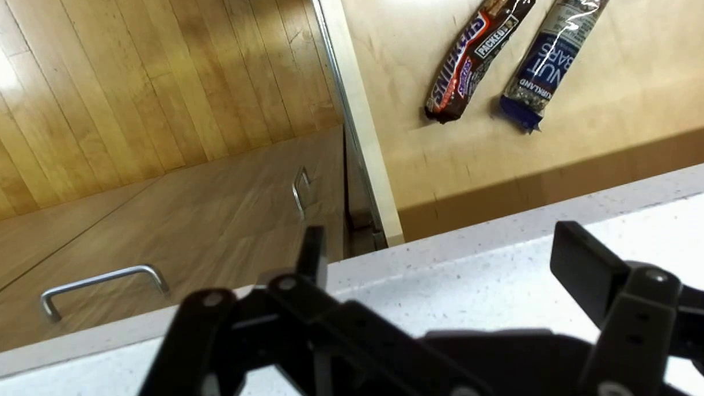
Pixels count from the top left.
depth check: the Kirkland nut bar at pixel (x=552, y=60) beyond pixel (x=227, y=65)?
nope

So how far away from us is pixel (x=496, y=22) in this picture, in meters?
0.329 meters

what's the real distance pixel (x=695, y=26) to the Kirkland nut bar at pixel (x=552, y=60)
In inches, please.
4.9 inches

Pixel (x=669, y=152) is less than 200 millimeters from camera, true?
nope

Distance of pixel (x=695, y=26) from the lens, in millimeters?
346 millimeters

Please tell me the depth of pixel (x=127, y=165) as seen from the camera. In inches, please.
42.0 inches

